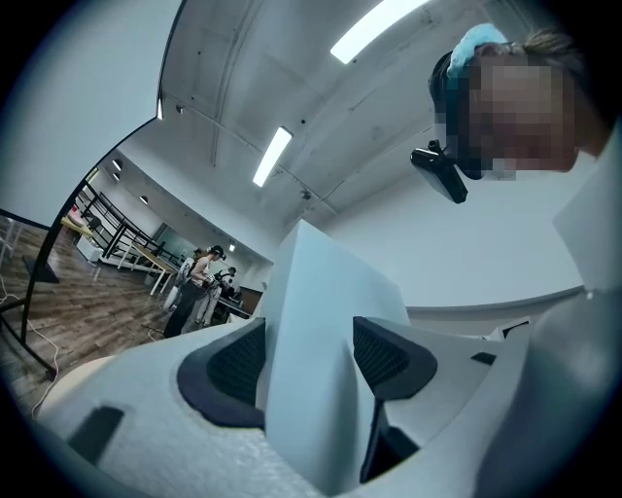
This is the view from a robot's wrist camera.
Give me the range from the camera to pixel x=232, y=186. Roughly 331.4cm.
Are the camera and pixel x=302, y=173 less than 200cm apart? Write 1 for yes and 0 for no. 0
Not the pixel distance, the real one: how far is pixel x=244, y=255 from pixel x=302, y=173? Around 406.1cm.
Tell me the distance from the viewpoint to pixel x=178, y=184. Looks like 258.8cm.
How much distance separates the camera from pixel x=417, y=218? The camera is 121.4cm from pixel x=417, y=218.
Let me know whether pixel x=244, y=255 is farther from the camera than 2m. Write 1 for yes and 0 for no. 1
